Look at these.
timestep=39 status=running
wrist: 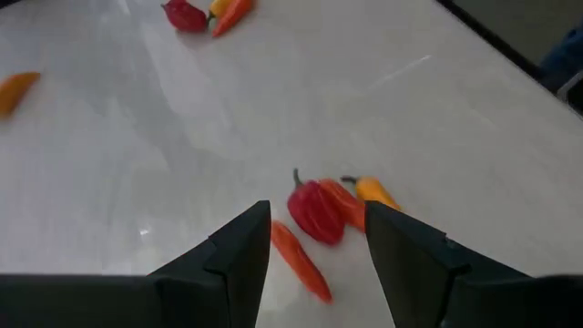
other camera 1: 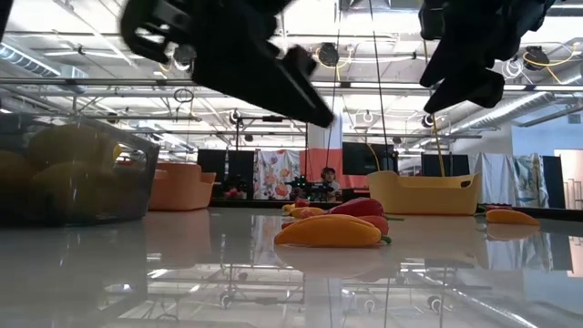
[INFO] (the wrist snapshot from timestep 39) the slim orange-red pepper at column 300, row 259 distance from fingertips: 7 cm
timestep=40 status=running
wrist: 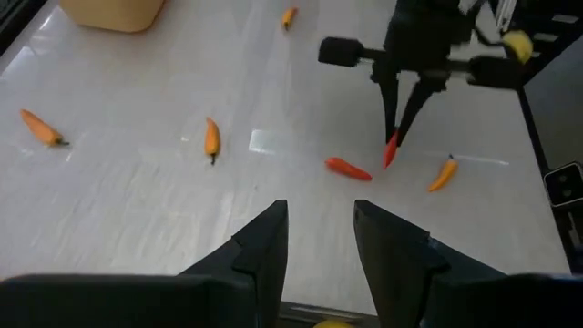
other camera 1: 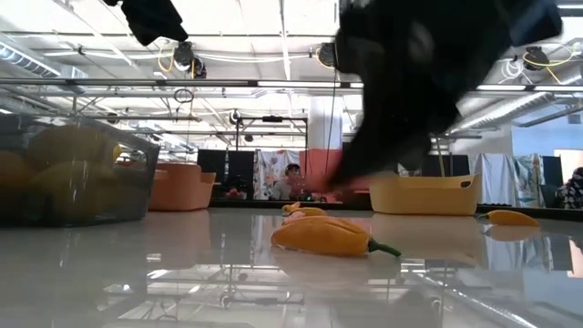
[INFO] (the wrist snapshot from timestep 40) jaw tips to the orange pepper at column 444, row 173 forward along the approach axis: 23 cm
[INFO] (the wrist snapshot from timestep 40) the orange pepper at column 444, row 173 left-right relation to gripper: right
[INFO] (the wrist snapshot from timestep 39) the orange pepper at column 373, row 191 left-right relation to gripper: right
